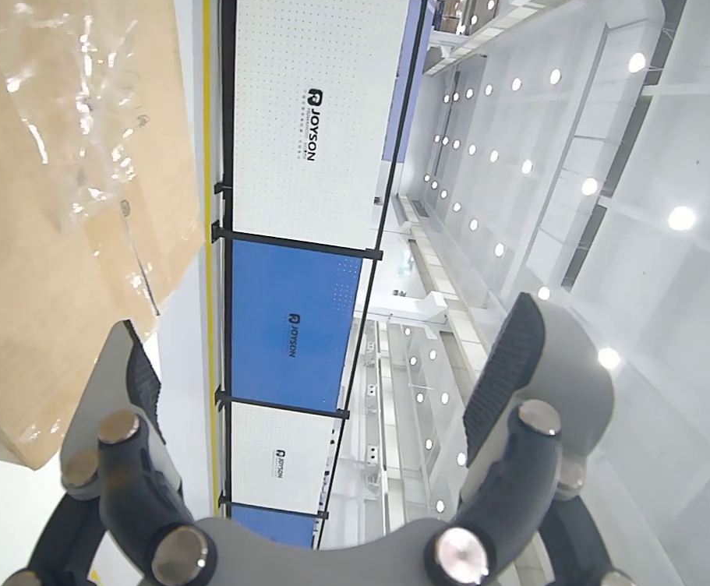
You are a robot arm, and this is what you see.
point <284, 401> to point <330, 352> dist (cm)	65
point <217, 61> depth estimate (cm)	216
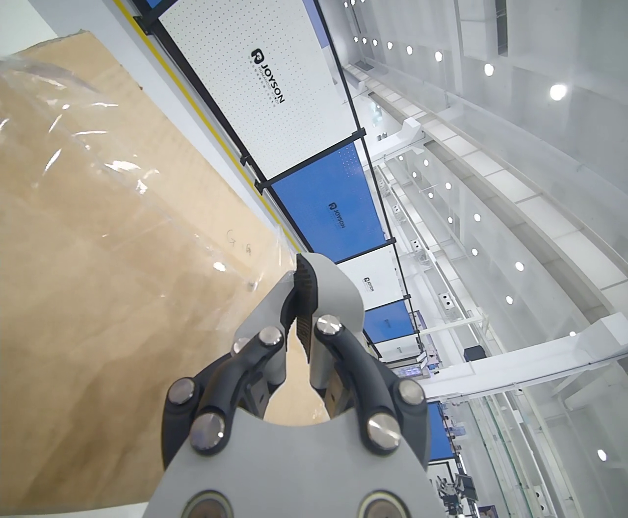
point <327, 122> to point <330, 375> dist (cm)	245
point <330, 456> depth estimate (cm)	5
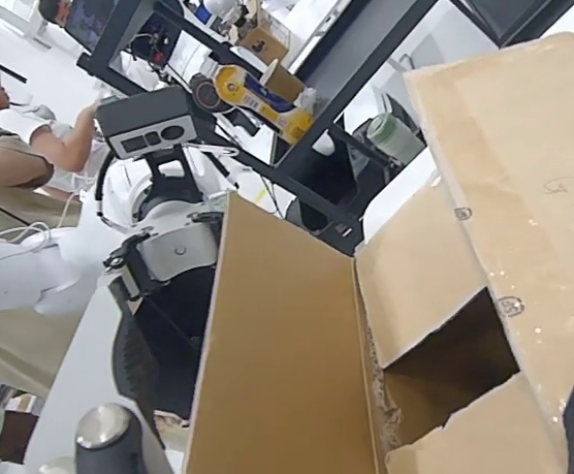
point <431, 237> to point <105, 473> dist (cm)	28
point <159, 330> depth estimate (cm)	101
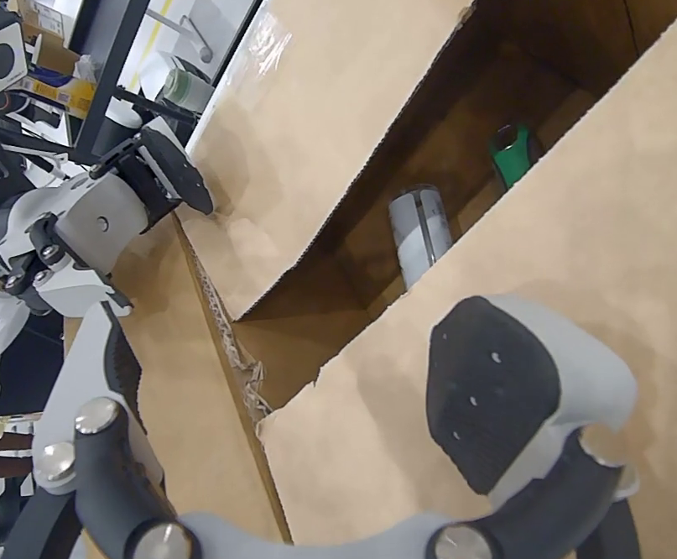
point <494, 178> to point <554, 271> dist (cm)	20
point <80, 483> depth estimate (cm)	7
